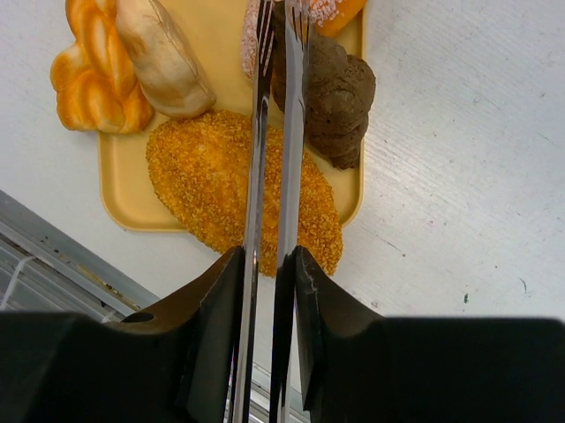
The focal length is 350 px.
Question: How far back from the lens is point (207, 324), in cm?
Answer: 8.5 centimetres

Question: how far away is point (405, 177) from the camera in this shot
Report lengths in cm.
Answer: 27.8 centimetres

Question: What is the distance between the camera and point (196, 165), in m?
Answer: 0.236 metres

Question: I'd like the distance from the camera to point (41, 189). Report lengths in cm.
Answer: 31.9 centimetres

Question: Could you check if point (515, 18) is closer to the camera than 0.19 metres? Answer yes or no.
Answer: no

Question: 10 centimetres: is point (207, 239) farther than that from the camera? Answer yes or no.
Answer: yes

